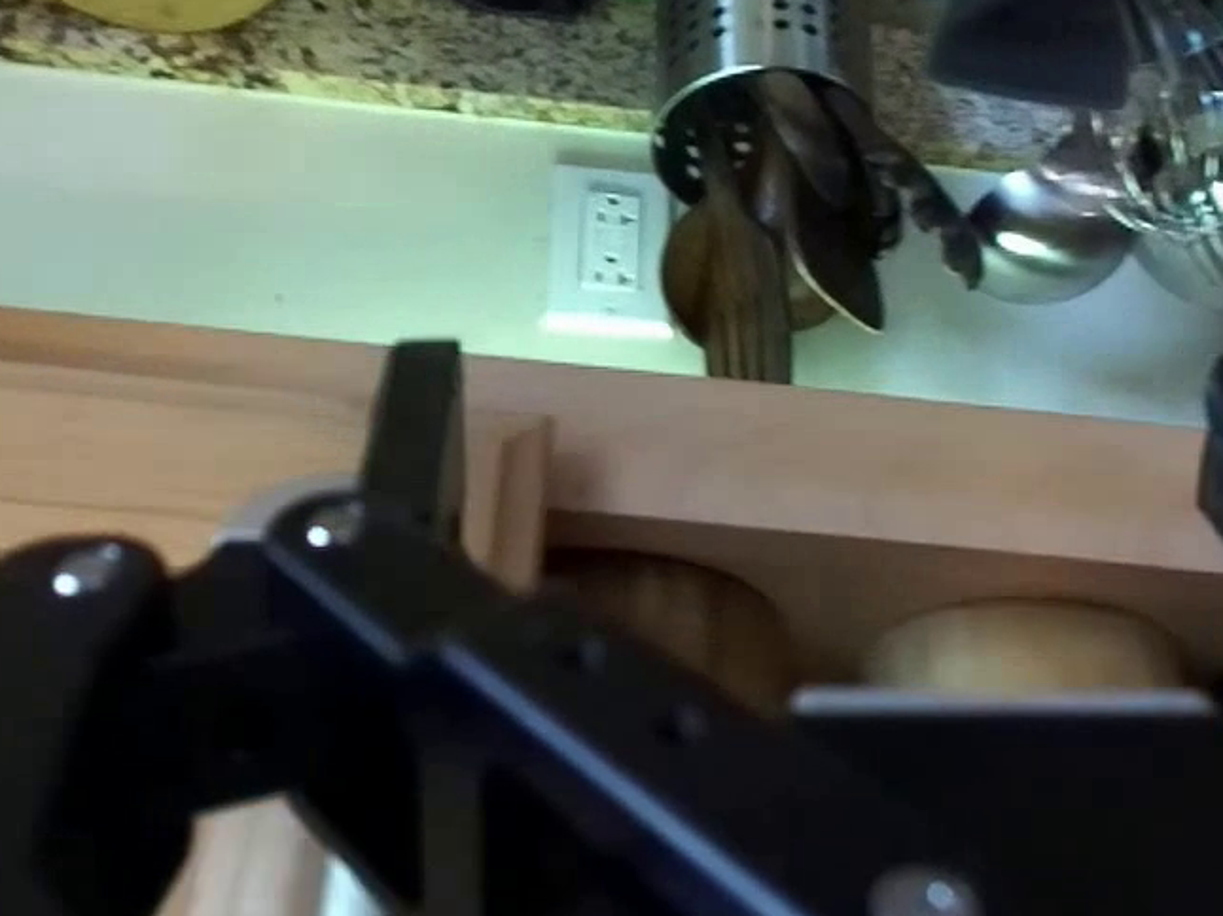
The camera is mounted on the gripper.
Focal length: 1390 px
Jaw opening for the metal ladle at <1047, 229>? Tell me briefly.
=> Something like 7.7 centimetres.
